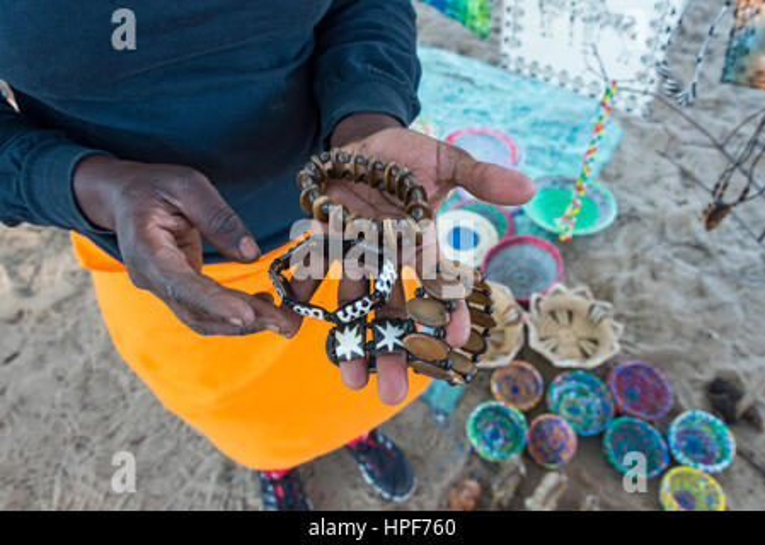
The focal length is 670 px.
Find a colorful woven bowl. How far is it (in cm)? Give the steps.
Location: (561, 200)
Edges: (523, 205), (615, 212)
Size in the image = sqrt((615 - 523)^2 + (212 - 205)^2) = 92 px
Physical size: about 20.5 cm
Distance from the camera = focal length * physical size / size in the image = 670 * 20.5 / 92 = 149.3 cm
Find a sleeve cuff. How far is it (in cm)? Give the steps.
Location: (365, 104)
Edges: (321, 109), (416, 97)
Size in the image = sqrt((416 - 321)^2 + (109 - 97)^2) = 96 px
Physical size: about 10.9 cm
Distance from the camera = focal length * physical size / size in the image = 670 * 10.9 / 96 = 76.1 cm
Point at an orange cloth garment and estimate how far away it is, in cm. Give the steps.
Location: (239, 373)
Edges: (75, 251), (365, 431)
Size in the image = sqrt((365 - 75)^2 + (431 - 251)^2) = 341 px
Physical size: about 42.3 cm
Distance from the camera = focal length * physical size / size in the image = 670 * 42.3 / 341 = 83.1 cm
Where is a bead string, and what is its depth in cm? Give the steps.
Location: (586, 167)
Edges: (563, 240), (614, 82)
Size in the image = sqrt((614 - 563)^2 + (240 - 82)^2) = 166 px
Physical size: about 35.1 cm
Distance from the camera = focal length * physical size / size in the image = 670 * 35.1 / 166 = 141.7 cm
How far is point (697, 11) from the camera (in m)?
1.946
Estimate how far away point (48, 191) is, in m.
0.683
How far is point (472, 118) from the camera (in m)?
1.732
